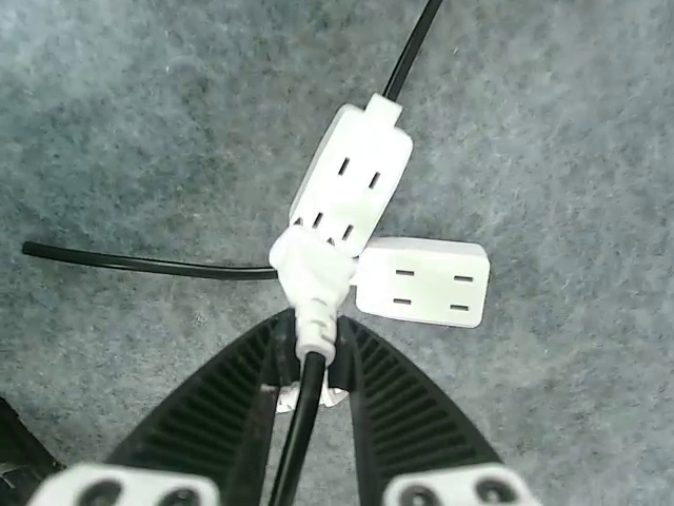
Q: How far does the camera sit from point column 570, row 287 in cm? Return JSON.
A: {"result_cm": 20.6}
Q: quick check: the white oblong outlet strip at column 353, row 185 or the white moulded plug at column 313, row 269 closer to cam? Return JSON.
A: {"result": "white moulded plug"}
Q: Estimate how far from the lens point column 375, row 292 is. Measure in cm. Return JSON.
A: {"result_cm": 18.4}
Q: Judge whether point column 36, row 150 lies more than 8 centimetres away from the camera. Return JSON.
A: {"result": true}
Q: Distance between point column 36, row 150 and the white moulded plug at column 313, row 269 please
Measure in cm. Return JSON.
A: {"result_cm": 12.4}
